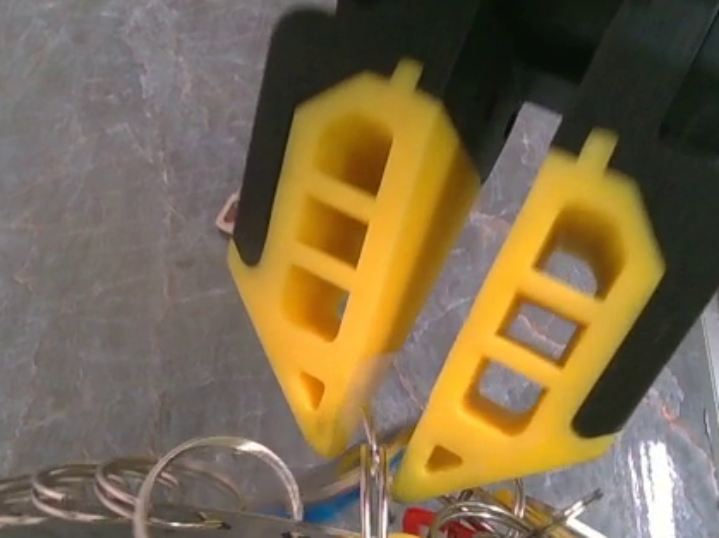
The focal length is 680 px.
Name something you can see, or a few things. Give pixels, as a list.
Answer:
- keys (512, 533)
- thin metal ring (374, 502)

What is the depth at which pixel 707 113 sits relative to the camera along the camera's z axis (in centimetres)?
7.9

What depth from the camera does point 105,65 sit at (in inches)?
15.80

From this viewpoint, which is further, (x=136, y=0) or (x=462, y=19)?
(x=136, y=0)

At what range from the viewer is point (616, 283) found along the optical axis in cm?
8.5

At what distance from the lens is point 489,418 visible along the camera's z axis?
101 millimetres

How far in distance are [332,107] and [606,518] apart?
206 millimetres

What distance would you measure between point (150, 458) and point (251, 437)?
0.128 feet

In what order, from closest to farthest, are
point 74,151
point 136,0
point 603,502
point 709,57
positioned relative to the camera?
point 709,57 < point 603,502 < point 74,151 < point 136,0

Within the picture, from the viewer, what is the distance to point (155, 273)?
0.312 metres

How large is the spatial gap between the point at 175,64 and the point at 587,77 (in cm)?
35.8

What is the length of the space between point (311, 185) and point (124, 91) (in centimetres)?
32.5

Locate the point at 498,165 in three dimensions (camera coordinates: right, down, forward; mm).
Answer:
(70, -52, 345)

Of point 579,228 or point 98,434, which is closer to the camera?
point 579,228

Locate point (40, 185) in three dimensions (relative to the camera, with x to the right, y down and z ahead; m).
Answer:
(-0.162, -0.042, 0.347)

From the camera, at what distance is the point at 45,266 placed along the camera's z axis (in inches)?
12.45

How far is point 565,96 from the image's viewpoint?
12.7cm

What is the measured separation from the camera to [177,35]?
416 mm
